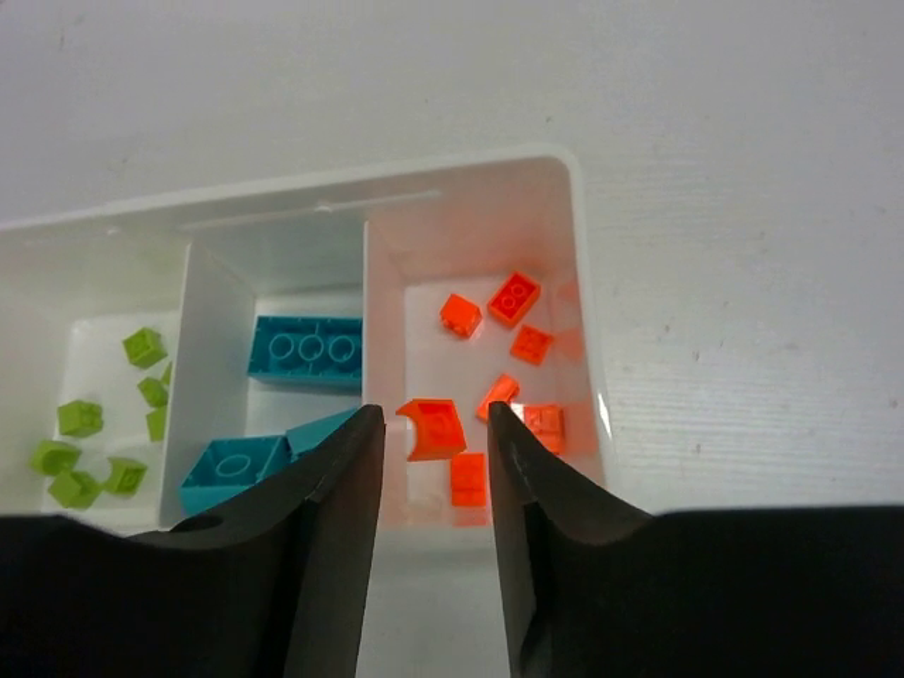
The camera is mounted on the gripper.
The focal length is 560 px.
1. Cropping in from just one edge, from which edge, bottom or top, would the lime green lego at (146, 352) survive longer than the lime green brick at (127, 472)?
bottom
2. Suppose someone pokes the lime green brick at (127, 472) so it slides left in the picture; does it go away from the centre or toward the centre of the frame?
away from the centre
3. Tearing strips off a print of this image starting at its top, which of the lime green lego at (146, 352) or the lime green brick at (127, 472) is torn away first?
the lime green lego
